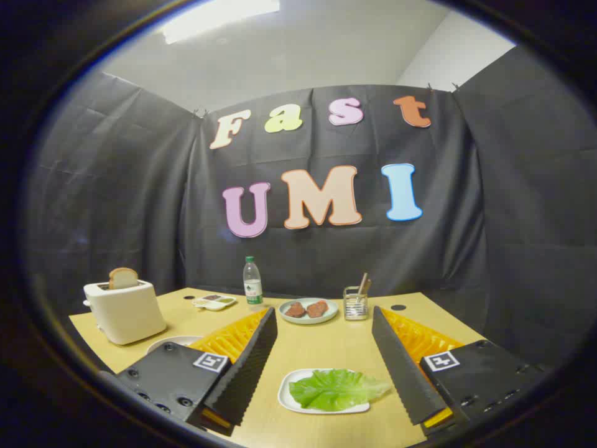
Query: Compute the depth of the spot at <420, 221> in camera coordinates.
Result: about 85.4 centimeters
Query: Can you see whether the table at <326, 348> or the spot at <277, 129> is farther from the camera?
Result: the spot at <277, 129>
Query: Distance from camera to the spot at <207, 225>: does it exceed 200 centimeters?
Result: nope
